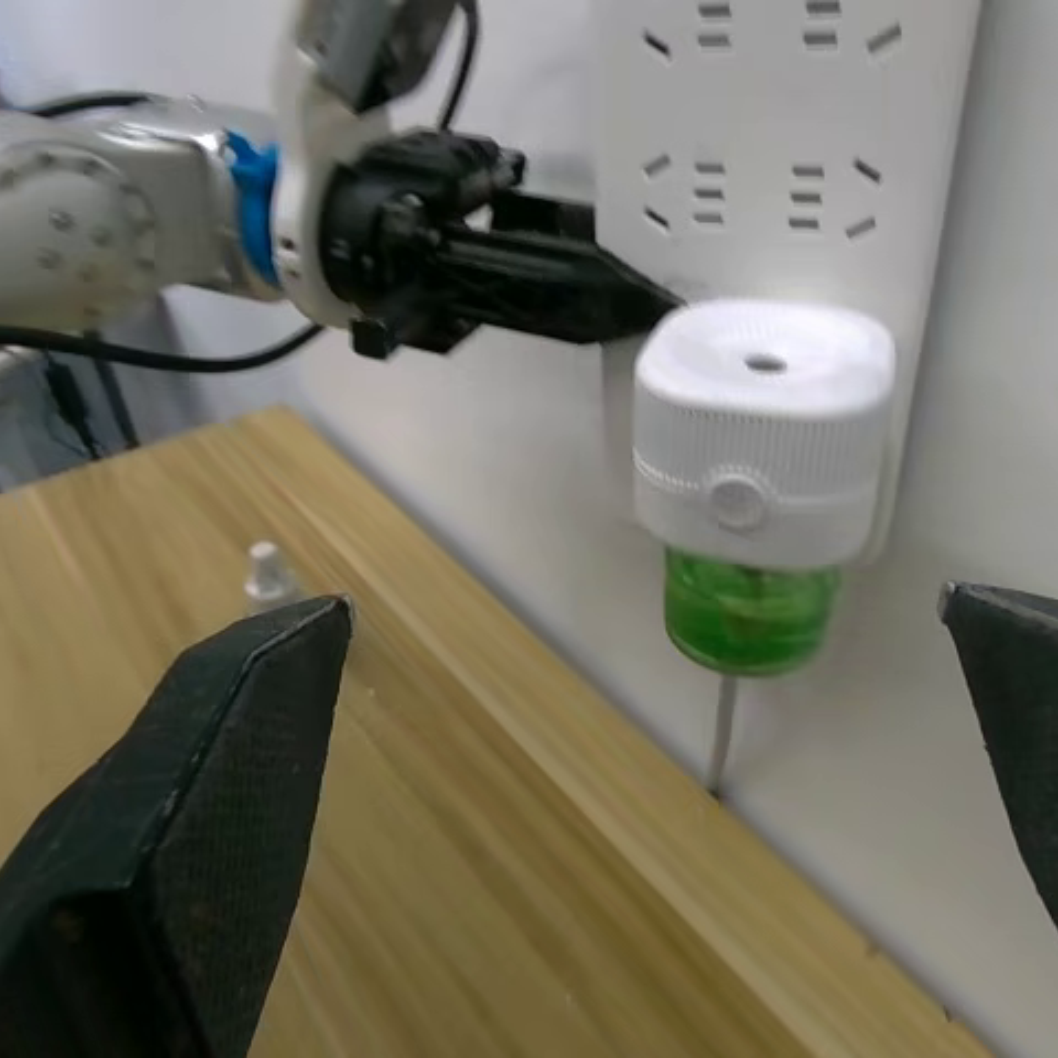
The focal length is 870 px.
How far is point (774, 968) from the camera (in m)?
0.351
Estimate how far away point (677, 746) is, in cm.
43.2
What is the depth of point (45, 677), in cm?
47.0
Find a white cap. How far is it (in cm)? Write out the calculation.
Pixel: (761, 395)
Edges: (635, 425), (886, 444)
Apparent size = sqrt((886 - 635)^2 + (444 - 425)^2) = 252 px
True size: about 5.3 cm
Distance from the camera = focal length * true size / apparent size = 870 * 5.3 / 252 = 18.3 cm
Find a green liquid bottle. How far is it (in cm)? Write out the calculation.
Pixel: (737, 618)
Edges: (667, 608), (826, 627)
Apparent size = sqrt((826 - 667)^2 + (627 - 608)^2) = 160 px
True size: about 4.1 cm
Distance from the camera = focal length * true size / apparent size = 870 * 4.1 / 160 = 22.3 cm
